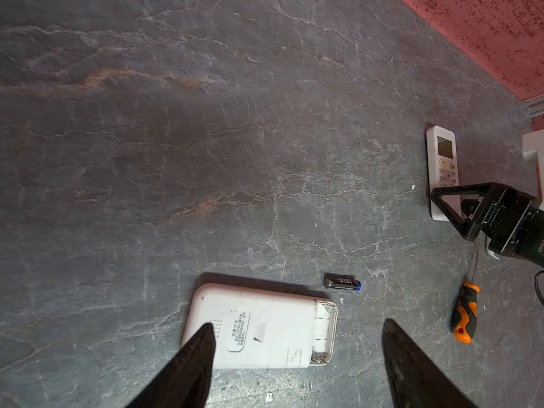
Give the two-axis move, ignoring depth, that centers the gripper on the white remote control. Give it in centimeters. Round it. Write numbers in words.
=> right: twenty-two centimetres, up: one centimetre
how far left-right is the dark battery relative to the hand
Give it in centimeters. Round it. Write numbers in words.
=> right: four centimetres
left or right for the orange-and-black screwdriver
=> right
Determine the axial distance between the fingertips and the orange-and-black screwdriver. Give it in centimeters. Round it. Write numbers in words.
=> fifteen centimetres
